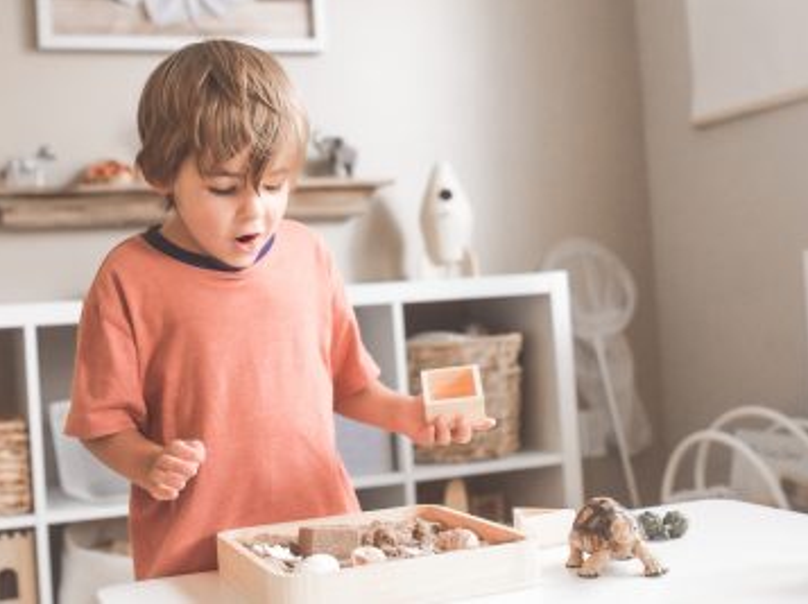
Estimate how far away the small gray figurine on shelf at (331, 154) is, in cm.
248.5
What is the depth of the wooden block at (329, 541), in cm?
85.9
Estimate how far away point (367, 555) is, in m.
0.822
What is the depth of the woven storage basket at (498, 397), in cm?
222.7
